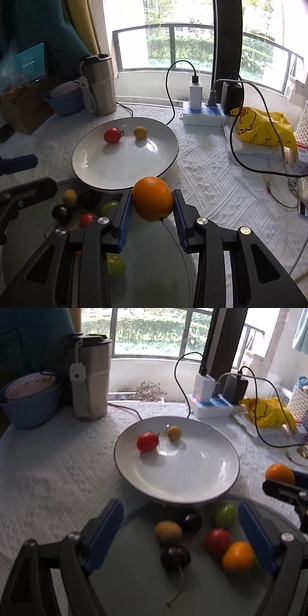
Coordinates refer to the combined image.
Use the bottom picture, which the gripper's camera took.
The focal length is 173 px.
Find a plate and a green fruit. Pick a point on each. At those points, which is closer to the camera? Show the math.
Plate: pixel (208, 455), depth ≈ 27.7 cm
Green fruit: pixel (226, 515), depth ≈ 17.9 cm
Depths: 17.9 < 27.7
Closer: green fruit
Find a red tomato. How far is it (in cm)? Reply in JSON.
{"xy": [147, 441], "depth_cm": 24.4}
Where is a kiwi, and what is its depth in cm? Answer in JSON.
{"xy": [168, 531], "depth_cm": 15.8}
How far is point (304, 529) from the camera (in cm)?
9.8
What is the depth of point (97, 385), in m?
0.26
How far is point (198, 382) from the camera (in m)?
0.36
